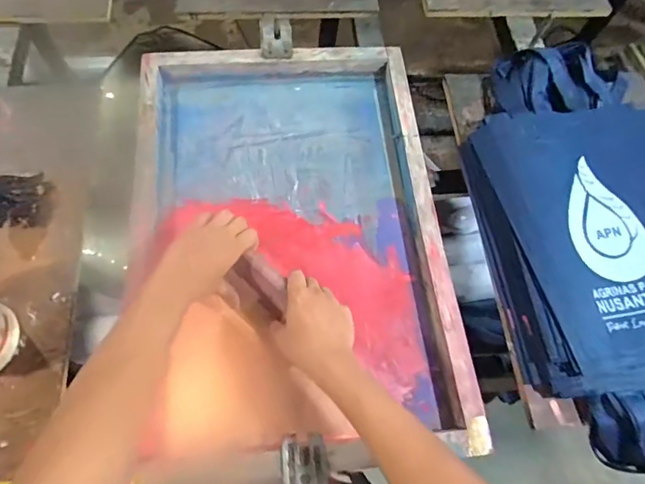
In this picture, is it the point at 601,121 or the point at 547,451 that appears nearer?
the point at 601,121

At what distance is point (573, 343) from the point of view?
2.001 feet

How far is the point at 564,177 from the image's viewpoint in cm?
75.3

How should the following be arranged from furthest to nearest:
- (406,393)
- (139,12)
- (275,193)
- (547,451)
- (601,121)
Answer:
(139,12), (547,451), (601,121), (275,193), (406,393)

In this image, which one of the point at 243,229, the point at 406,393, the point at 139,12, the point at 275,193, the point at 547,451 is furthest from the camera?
the point at 139,12

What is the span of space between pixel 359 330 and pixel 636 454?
0.383m

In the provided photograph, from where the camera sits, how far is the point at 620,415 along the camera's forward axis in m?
0.599

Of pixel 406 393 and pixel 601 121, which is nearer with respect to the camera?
pixel 406 393

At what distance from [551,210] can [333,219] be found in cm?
34.7

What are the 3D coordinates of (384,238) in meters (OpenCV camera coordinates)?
(0.094, -0.006, 0.685)

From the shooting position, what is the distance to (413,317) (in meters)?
0.637

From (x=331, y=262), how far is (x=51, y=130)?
0.533 m

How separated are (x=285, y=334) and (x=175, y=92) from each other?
0.485 meters

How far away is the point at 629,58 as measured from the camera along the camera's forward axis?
1.862m

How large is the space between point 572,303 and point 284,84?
1.891ft

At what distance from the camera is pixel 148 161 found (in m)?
0.681

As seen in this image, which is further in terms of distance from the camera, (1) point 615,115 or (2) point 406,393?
(1) point 615,115

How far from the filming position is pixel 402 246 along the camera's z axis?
676mm

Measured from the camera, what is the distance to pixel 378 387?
0.459 meters

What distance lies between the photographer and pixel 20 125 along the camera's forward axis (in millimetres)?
719

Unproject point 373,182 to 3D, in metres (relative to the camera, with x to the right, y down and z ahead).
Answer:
(0.082, -0.098, 0.724)

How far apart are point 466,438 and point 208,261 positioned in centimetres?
38.0

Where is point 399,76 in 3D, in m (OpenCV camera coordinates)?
(0.134, -0.292, 0.769)
